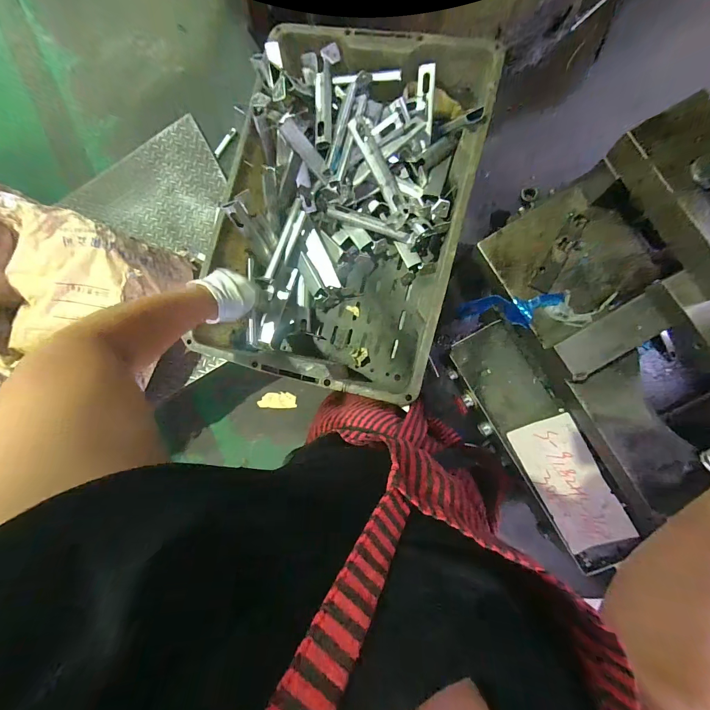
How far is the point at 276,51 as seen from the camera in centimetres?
49.7

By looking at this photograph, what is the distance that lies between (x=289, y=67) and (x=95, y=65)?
161.4 centimetres

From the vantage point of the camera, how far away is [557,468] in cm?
50.0

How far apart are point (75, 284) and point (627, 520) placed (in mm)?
1241

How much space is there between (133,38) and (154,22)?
0.430ft

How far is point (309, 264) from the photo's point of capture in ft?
2.00

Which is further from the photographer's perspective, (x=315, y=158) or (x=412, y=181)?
(x=412, y=181)

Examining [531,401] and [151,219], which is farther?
[151,219]

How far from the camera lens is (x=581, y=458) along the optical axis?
48.4 centimetres

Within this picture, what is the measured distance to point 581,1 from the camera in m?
1.19

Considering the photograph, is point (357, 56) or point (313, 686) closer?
point (313, 686)

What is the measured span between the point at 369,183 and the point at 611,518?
676mm

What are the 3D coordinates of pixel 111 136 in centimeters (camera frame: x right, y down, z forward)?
(-104.1, -93.3, 136.1)

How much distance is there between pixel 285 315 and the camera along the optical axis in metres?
0.63

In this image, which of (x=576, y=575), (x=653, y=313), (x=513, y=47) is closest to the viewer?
(x=653, y=313)

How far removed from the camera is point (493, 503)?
2.001ft

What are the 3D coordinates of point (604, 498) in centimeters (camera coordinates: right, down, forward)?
(36.8, 21.2, 47.0)

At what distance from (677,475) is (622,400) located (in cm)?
10.7

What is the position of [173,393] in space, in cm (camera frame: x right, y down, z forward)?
(-67.1, 14.2, 118.0)

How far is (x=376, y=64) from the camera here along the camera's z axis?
1.769 feet

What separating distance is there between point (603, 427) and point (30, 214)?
3.978 feet

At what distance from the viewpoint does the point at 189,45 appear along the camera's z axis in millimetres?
1492

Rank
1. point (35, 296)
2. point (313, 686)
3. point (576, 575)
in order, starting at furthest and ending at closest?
point (35, 296)
point (576, 575)
point (313, 686)
